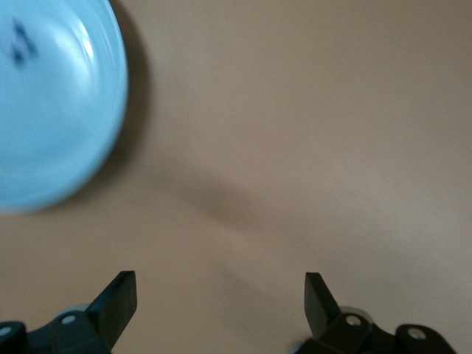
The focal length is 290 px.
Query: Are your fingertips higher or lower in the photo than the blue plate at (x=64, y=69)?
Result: lower
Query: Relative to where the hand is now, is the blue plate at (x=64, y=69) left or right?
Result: left
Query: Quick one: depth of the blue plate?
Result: 8.4 inches
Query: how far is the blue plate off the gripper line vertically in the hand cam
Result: up by 5.5 inches
